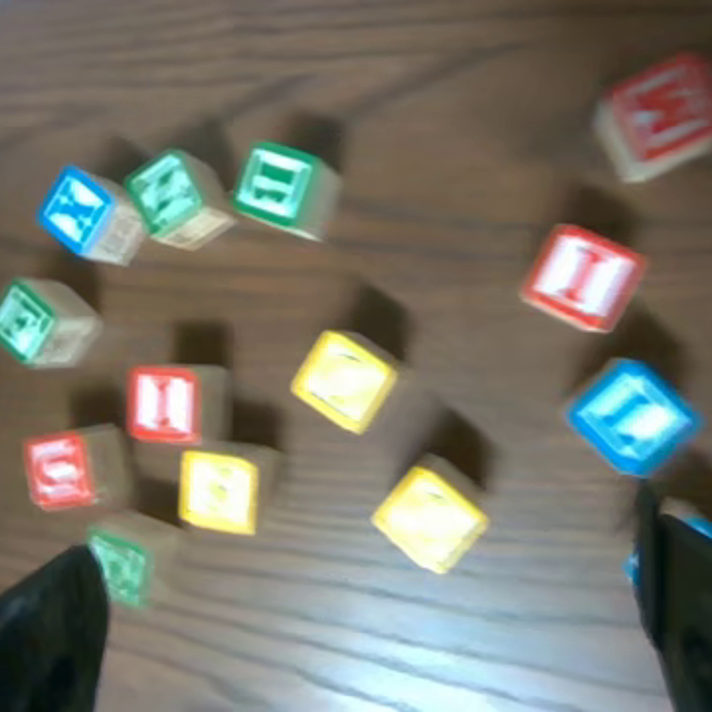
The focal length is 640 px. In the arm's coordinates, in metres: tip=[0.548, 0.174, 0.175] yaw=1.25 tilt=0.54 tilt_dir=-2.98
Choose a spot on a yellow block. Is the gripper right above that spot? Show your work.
Yellow block: pixel (345, 382)
Where the gripper would land: (470, 455)
Error right in the picture ≈ -0.045 m
Error up in the picture ≈ 0.029 m
Picture right, in the arm's axes = (cos(yaw), sin(yaw)) = (cos(1.25), sin(1.25)) = (0.315, 0.949)
Picture up, in the arm's axes = (-sin(yaw), cos(yaw)) = (-0.949, 0.315)
Move = error right * picture right + error up * picture up = -0.045 * (0.315, 0.949) + 0.029 * (-0.949, 0.315) = (-0.042, -0.034) m
New position = tip + move = (0.548, 0.174) + (-0.042, -0.034) = (0.506, 0.140) m
Distance to move = sqrt((-0.042)^2 + (-0.034)^2) = 0.054 m
Lined up (within 0.02 m)? 0.054 >= 0.02, so no
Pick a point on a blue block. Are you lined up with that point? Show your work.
Blue block: pixel (76, 210)
Where the gripper would land: (470, 455)
Error right in the picture ≈ -0.167 m
Error up in the picture ≈ 0.105 m
Picture right, in the arm's axes = (cos(yaw), sin(yaw)) = (cos(1.25), sin(1.25)) = (0.315, 0.949)
Picture up, in the arm's axes = (-sin(yaw), cos(yaw)) = (-0.949, 0.315)
Move = error right * picture right + error up * picture up = -0.167 * (0.315, 0.949) + 0.105 * (-0.949, 0.315) = (-0.152, -0.125) m
New position = tip + move = (0.548, 0.174) + (-0.152, -0.125) = (0.396, 0.049) m
Distance to move = sqrt((-0.152)^2 + (-0.125)^2) = 0.197 m
Lined up (within 0.02 m)? 0.197 >= 0.02, so no
